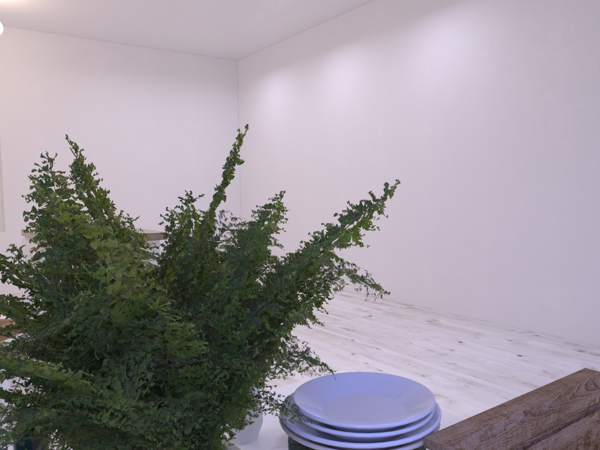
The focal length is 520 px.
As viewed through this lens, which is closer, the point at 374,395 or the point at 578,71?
the point at 374,395

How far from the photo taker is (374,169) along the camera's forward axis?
5175 millimetres

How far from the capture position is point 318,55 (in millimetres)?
5808

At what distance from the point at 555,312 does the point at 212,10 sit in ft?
13.8

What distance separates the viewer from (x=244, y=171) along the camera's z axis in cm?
728

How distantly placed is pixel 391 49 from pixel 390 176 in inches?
47.1

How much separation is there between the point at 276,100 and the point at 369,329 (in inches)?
140

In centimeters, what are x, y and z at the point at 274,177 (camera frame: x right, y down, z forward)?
(-33, -61, 667)

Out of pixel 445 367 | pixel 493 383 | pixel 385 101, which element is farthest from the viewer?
pixel 385 101

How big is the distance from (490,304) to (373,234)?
143cm

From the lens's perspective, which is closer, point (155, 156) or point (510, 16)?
point (510, 16)

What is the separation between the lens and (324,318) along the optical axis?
442 centimetres

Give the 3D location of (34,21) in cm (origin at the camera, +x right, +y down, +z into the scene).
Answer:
(-282, -216, 552)

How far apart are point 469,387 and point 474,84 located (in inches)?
97.7

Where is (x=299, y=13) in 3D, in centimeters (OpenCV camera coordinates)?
(-1, -220, 540)

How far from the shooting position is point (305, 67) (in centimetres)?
601

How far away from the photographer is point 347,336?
3851 mm

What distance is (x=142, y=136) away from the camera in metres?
6.56

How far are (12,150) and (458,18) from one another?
4.79 metres

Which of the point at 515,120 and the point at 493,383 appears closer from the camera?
the point at 493,383

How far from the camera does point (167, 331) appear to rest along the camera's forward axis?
1.38ft

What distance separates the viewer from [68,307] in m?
0.41

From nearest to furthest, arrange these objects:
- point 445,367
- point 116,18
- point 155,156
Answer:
point 445,367
point 116,18
point 155,156
